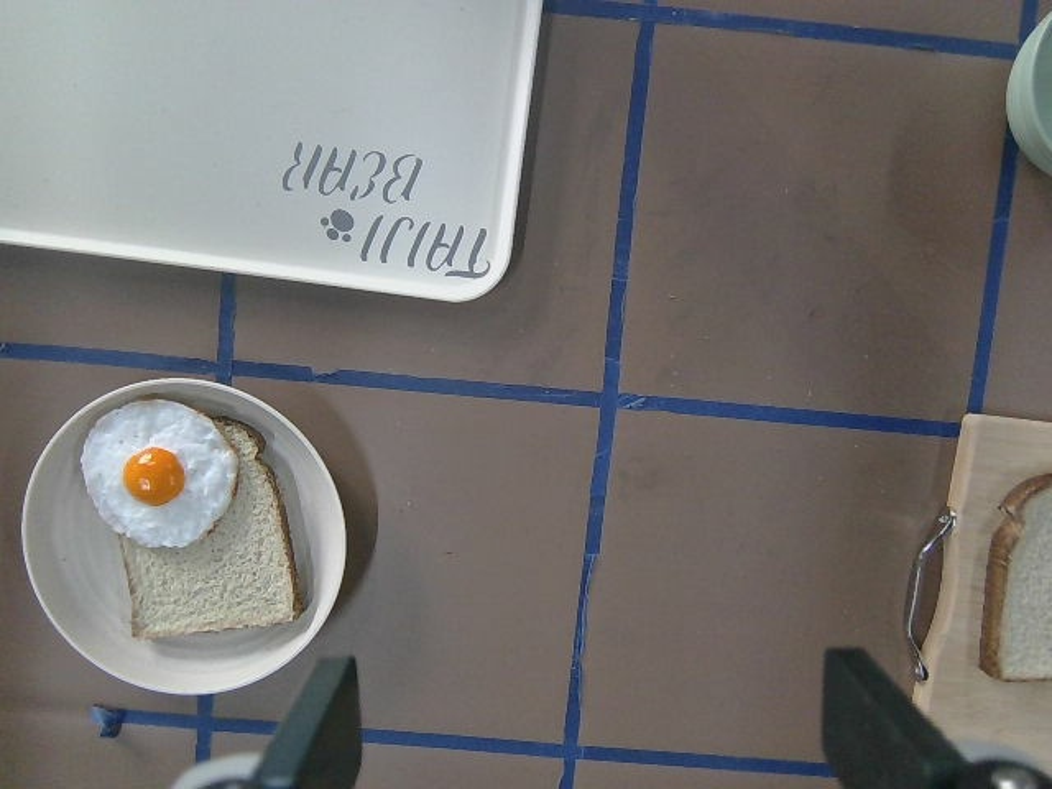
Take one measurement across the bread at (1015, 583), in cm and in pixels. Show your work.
True size ≈ 12.7 cm
Opposite edges: (1015, 487), (1015, 679)
Size in the image = 679 - 487 = 192 px
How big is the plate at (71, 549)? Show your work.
True size ≈ 19.6 cm
Opposite edges: (23, 535), (344, 535)
Size in the image = 344 - 23 = 321 px
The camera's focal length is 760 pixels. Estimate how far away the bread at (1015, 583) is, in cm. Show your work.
Depth = focal length × true size / size in the image = 760 × 12.7 / 192 = 50.3 cm
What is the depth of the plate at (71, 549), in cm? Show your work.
Depth = focal length × true size / size in the image = 760 × 19.6 / 321 = 46.4 cm
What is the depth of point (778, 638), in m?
0.51
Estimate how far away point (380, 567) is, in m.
0.50
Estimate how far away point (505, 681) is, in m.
0.51
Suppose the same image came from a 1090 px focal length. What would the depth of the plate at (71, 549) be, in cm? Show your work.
Depth = focal length × true size / size in the image = 1090 × 19.6 / 321 = 66.6 cm
